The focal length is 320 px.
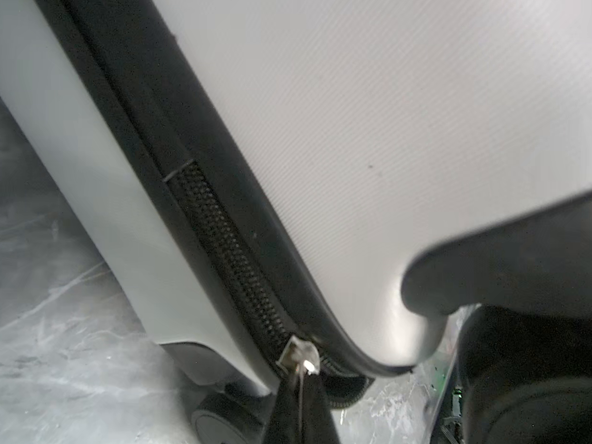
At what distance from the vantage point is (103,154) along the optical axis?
11.8 centimetres

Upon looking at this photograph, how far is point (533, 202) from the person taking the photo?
0.063m

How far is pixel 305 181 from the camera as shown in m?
0.083

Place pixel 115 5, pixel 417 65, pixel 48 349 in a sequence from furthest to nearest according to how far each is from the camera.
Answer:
pixel 48 349 → pixel 115 5 → pixel 417 65

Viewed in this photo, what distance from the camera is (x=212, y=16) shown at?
0.076m

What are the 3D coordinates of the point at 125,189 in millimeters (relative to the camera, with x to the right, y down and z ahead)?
(-63, -12, 121)

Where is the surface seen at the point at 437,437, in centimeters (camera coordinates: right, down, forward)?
(18.9, 26.7, 42.7)

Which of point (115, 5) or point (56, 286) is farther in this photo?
point (56, 286)

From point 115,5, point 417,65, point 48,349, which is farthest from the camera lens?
point 48,349

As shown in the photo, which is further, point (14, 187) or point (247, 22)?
point (14, 187)

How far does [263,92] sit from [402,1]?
0.035 meters

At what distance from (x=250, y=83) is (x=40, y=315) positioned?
16.4 centimetres

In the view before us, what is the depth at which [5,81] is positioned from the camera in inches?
5.71

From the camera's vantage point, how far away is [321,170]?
79 mm

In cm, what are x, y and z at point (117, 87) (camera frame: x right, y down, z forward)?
(-5.2, -3.7, 9.4)

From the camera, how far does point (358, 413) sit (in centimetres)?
32.7

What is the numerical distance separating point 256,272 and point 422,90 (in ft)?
0.235

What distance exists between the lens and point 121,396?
0.602 ft

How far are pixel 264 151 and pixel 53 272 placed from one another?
154 mm

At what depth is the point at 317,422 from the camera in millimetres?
73

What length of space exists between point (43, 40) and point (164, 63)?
2.10 inches

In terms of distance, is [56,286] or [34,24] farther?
[56,286]
